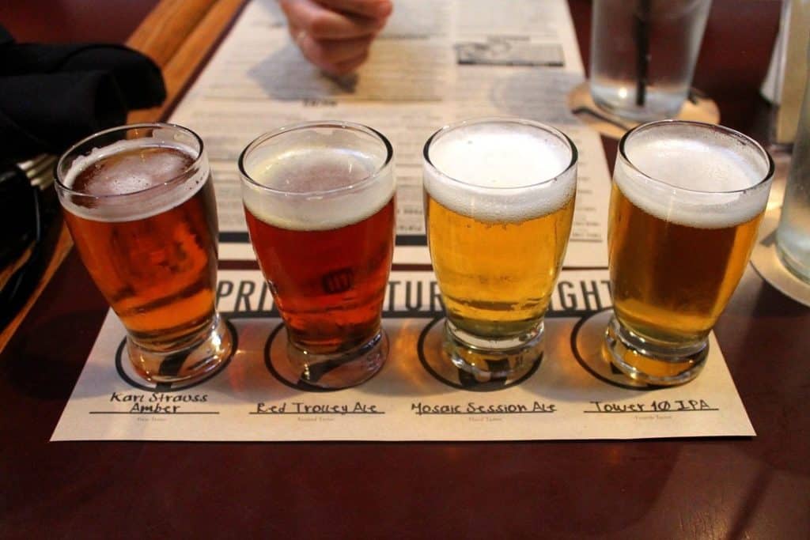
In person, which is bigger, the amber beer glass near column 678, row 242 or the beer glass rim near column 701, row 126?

The amber beer glass.

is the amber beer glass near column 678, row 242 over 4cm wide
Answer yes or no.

Yes.

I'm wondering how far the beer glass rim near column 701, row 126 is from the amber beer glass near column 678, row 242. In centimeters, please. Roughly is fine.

6cm.

